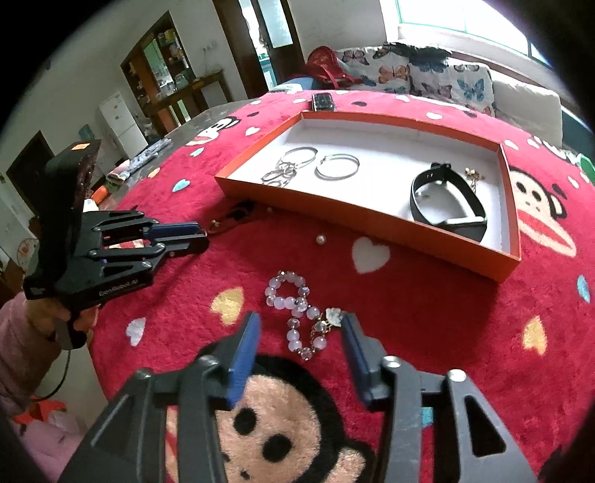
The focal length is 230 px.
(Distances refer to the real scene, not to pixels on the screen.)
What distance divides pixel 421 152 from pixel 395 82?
4.892ft

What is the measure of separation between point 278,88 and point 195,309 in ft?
4.853

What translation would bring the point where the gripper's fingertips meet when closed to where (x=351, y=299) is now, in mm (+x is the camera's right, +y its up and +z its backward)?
(34, 8, -17)

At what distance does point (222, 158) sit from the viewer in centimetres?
33.5

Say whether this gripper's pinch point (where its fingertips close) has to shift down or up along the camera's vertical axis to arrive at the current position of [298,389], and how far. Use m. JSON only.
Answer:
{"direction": "down", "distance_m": 0.042}

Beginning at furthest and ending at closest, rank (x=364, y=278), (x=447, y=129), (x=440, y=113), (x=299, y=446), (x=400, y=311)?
(x=440, y=113) → (x=447, y=129) → (x=364, y=278) → (x=400, y=311) → (x=299, y=446)

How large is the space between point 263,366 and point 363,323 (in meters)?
0.069

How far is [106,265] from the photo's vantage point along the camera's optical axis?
12.2 centimetres

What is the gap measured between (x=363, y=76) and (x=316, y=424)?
1.777m

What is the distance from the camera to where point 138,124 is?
3.116m

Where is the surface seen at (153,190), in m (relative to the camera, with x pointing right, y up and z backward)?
(-0.256, 0.119, -0.335)

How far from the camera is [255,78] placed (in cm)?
205.4

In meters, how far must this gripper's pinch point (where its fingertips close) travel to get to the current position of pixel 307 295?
0.029

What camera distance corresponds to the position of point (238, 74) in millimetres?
1915

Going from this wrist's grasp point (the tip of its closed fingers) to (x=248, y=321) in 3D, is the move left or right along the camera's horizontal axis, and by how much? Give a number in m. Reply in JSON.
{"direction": "left", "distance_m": 0.025}

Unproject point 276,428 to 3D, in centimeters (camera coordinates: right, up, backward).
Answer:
(-1.3, -10.1, -10.7)

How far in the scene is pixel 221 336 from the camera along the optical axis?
150 mm

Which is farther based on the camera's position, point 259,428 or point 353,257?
point 353,257

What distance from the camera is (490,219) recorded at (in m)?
0.149

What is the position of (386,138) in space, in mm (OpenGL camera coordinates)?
(115, 155, -256)

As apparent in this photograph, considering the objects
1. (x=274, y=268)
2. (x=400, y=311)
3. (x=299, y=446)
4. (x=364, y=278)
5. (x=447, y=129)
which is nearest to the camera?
(x=299, y=446)

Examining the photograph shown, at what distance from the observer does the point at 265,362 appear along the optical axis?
13.4 centimetres

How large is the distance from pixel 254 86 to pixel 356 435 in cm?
296.8

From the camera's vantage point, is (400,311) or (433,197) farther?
(433,197)

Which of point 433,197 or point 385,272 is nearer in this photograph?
point 385,272

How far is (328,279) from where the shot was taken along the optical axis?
0.160 meters
